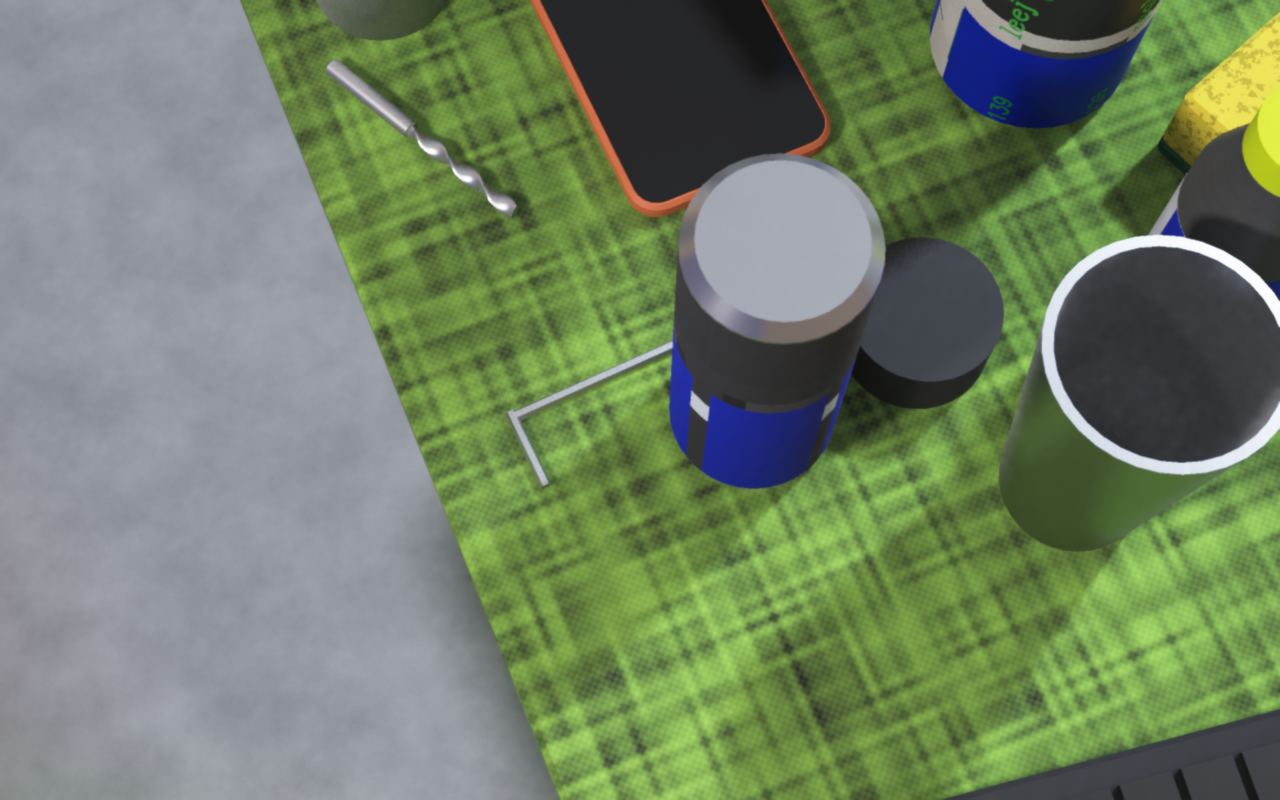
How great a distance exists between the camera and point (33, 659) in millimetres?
1222

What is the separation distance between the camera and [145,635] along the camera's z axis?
1.228m

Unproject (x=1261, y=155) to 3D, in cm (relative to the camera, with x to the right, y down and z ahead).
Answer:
(16.5, -6.5, 48.5)

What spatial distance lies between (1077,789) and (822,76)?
10.00 inches

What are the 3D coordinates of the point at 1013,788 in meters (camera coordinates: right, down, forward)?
(0.110, 0.114, 0.536)

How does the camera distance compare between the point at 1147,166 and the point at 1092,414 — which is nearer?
the point at 1092,414

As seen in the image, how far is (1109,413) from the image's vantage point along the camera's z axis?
576 millimetres

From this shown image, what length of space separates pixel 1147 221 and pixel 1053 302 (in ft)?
0.494

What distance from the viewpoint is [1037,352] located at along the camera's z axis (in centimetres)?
48.6

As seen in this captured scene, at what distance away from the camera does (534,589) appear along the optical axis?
0.570 metres

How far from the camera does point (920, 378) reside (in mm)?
566

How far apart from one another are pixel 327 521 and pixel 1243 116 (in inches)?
31.61

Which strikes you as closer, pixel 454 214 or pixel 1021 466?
pixel 1021 466

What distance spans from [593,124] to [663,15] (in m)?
0.047

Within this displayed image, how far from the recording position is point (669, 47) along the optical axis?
62.6 centimetres

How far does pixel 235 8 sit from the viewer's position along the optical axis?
1391 mm

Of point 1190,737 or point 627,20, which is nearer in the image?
point 1190,737
